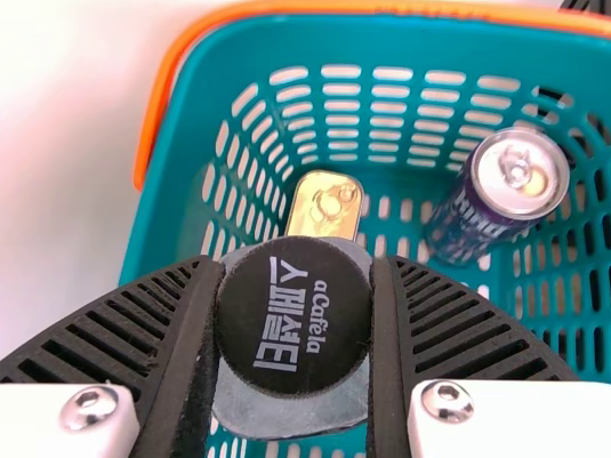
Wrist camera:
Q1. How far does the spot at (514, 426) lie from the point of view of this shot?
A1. Estimated at 6.1 cm.

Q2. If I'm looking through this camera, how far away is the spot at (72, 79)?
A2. 37.4 cm from the camera.

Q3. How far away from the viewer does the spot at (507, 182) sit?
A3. Close to 24.9 cm.

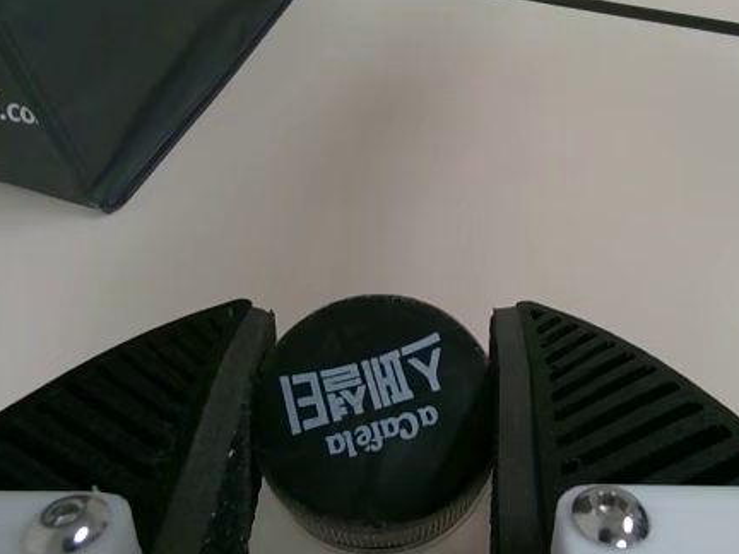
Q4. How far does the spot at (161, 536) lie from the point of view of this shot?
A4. Estimated at 7.7 cm.

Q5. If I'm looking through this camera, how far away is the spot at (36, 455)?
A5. 8.8 cm from the camera.

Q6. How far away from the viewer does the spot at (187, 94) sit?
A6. Close to 41.9 cm.

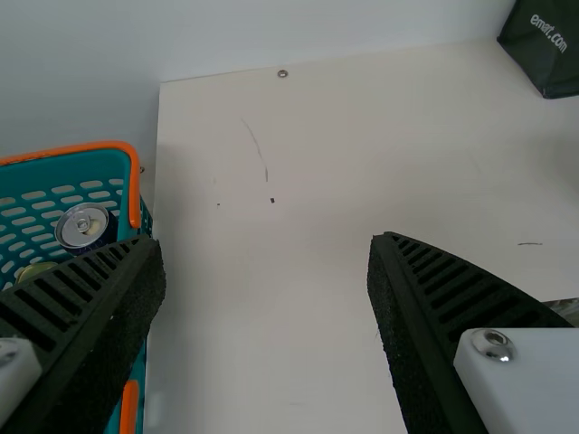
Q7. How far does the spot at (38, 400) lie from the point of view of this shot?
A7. Estimated at 6.0 cm.

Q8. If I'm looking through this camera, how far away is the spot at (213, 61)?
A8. 47.6 cm from the camera.

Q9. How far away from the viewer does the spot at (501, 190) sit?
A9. Close to 37.4 cm.

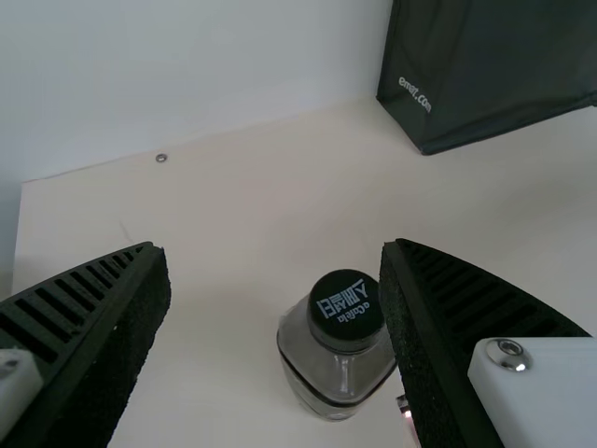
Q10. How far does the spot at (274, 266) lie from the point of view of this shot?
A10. Estimated at 37.7 cm.

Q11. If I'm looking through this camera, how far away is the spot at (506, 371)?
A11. 6.3 cm from the camera.

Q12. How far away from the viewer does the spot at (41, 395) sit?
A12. Close to 6.5 cm.

